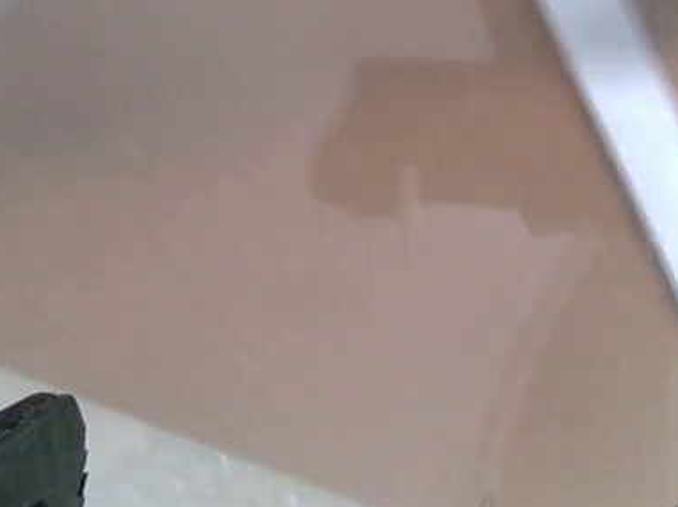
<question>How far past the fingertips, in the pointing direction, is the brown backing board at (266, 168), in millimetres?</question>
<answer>113 millimetres</answer>
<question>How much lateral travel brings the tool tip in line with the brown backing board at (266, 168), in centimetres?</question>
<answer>3.9 centimetres left</answer>
